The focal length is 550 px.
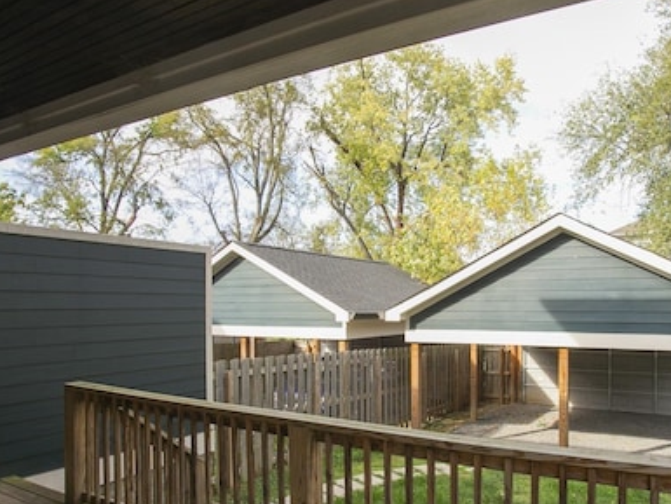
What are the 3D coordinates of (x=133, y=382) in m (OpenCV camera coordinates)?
(-2.12, 1.40, 5.90)

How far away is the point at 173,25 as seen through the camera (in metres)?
2.55

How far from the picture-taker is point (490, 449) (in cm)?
224

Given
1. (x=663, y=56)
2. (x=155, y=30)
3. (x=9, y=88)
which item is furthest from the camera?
(x=663, y=56)

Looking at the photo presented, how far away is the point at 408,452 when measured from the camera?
248cm

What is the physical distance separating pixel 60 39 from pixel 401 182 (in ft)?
66.1

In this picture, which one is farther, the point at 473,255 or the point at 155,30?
the point at 473,255

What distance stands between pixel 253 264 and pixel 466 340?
15.1 feet

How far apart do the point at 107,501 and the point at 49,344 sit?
1942 millimetres

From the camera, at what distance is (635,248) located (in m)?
7.81

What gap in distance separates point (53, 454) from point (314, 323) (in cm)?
551

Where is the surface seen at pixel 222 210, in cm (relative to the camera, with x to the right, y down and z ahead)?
(-461, -166, 2339)

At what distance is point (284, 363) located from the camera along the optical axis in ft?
25.1

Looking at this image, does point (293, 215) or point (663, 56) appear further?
point (293, 215)

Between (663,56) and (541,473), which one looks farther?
(663,56)

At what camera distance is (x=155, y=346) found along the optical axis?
622cm

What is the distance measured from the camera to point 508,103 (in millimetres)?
21712

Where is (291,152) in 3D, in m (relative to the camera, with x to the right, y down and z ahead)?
(-1.73, -4.07, 23.49)

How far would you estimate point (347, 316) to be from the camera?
9.84 m

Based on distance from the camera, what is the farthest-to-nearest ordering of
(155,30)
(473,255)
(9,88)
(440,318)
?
(473,255) > (440,318) > (9,88) > (155,30)

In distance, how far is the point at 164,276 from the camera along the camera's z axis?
251 inches

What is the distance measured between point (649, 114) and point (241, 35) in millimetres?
14257

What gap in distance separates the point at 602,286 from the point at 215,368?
5911mm
